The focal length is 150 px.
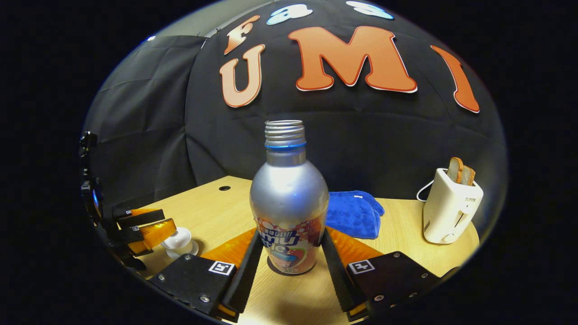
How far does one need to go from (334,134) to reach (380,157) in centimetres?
14.2

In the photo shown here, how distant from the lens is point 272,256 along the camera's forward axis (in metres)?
0.110

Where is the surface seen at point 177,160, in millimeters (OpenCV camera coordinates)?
(-627, -36, 617)

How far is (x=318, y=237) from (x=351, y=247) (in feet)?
0.099

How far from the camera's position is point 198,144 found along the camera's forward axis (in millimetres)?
642

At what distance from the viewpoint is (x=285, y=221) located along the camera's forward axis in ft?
0.267

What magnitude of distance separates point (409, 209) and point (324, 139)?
0.337 metres

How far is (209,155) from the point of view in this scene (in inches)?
25.40

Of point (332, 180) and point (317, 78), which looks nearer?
point (317, 78)

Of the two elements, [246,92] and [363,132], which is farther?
[246,92]

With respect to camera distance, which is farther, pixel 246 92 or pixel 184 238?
pixel 246 92

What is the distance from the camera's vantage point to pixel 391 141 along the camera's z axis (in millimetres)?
296

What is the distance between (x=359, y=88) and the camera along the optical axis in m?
0.277

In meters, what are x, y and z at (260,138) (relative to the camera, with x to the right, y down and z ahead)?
(-0.107, -0.113, 0.495)

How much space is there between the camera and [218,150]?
61.6 centimetres

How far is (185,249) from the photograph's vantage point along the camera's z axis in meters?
0.160

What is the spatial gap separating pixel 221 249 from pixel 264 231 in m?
0.042

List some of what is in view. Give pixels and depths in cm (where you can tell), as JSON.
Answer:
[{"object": "bottle", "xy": [289, 198], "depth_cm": 7.9}, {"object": "white toaster", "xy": [451, 206]}]
